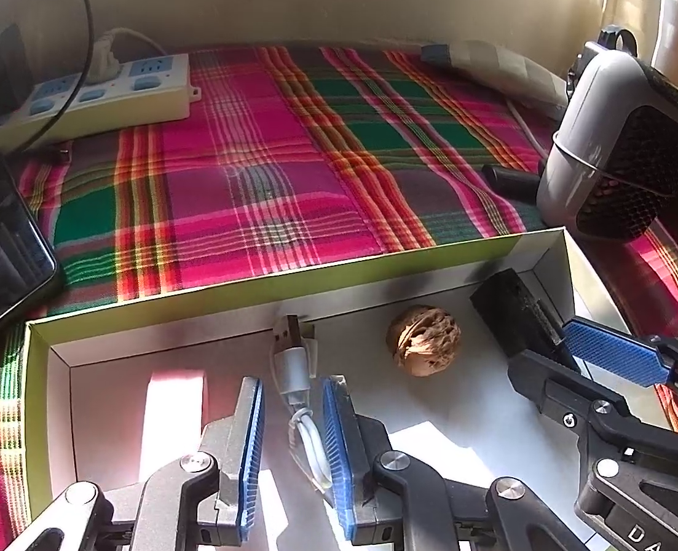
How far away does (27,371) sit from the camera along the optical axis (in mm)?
85

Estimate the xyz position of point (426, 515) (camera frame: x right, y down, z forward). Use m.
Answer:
(0.018, 0.046, 0.062)

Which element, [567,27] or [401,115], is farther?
[567,27]

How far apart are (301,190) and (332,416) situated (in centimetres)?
13.5

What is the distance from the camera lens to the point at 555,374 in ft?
0.416

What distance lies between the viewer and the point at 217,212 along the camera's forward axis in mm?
183

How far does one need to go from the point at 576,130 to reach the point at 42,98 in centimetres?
36.3

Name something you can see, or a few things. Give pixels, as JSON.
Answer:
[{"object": "white USB cable", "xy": [300, 384]}]

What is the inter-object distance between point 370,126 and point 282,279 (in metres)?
0.184

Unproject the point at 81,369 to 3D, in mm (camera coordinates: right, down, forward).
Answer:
(-100, 37, 120)

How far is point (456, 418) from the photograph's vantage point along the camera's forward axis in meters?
0.141

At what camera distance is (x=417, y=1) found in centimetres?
35.1

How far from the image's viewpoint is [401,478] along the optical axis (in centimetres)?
7.4

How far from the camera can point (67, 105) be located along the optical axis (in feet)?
0.614

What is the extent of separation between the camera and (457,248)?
150mm

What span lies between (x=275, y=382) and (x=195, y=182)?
121 mm

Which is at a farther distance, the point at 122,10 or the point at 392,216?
the point at 122,10

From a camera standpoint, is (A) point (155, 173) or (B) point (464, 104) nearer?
(A) point (155, 173)
